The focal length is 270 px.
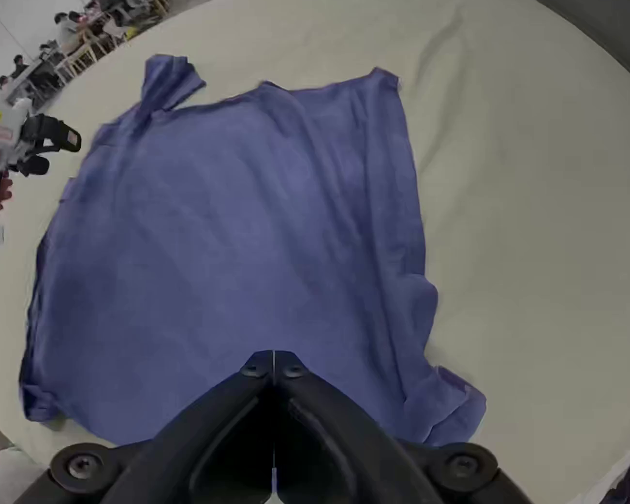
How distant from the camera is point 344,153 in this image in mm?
263

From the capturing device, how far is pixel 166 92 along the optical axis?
37.5 cm

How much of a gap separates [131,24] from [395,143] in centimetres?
507.2

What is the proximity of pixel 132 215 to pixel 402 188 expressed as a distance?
1.001ft

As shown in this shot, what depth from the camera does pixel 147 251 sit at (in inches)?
10.26

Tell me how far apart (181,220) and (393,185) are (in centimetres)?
21.8

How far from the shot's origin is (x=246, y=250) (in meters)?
0.24

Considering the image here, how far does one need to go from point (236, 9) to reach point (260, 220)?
0.78m

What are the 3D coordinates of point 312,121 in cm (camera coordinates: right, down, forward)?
(0.1, -14.5, 28.5)

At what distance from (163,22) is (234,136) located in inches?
44.28

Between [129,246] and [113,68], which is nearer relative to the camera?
[129,246]

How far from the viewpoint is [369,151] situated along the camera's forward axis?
0.25 metres

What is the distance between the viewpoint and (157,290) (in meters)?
0.24

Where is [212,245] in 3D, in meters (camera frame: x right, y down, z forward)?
(-0.099, -0.005, 0.251)

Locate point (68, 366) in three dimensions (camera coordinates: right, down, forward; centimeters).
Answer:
(-27.4, 14.1, 21.0)

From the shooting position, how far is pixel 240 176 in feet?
0.91

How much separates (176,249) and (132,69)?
0.71 metres

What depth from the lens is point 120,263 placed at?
260 mm

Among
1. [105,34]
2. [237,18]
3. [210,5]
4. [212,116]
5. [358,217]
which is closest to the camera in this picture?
[358,217]

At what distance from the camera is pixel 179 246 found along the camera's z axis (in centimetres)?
25.7

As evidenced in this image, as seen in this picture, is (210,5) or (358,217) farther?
(210,5)

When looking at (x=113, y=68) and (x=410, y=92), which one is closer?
(x=410, y=92)

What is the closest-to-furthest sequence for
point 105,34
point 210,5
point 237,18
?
point 237,18 < point 210,5 < point 105,34
